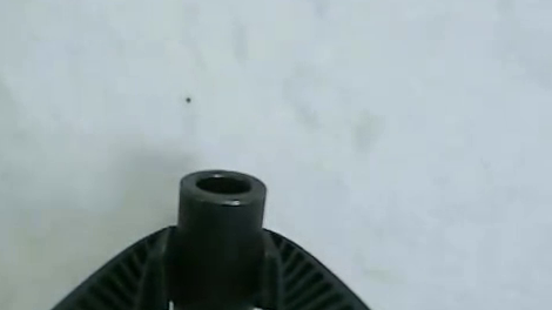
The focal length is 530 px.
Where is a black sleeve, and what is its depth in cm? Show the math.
Location: (221, 243)
Endpoints: (167, 262), (264, 255)
Size in the image = √((264 - 167)² + (262 - 255)²) = 97 px
Actual size ≈ 2.2 cm
Depth = focal length · actual size / size in the image = 530 · 2.2 / 97 = 12.0 cm
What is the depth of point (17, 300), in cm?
14.4
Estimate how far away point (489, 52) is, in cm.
13.4
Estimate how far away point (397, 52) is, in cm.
13.4
